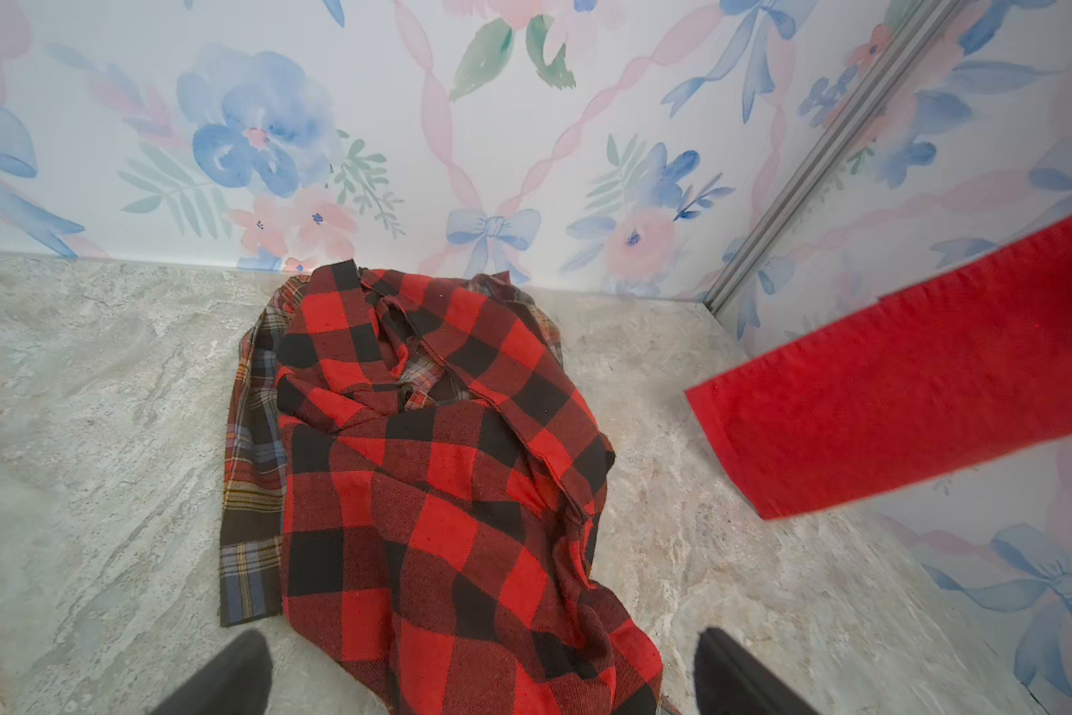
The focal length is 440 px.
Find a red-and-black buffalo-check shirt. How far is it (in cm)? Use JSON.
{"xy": [438, 533], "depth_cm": 28.1}
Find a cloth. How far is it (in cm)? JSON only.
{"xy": [977, 367], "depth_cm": 39.0}
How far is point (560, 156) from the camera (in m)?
0.587
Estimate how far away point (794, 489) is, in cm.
50.3
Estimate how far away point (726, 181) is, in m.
0.695
